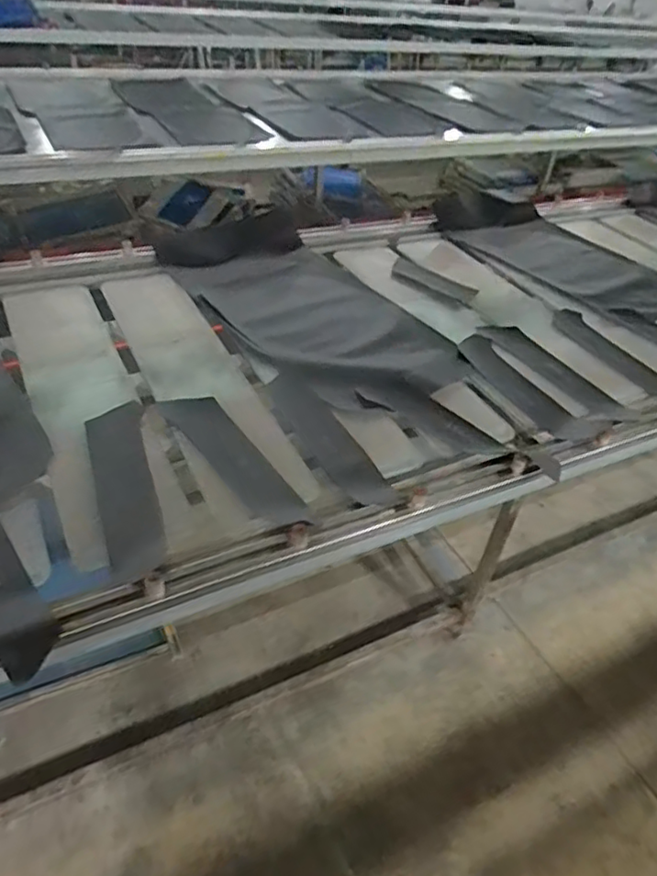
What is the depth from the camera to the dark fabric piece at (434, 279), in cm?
174.0
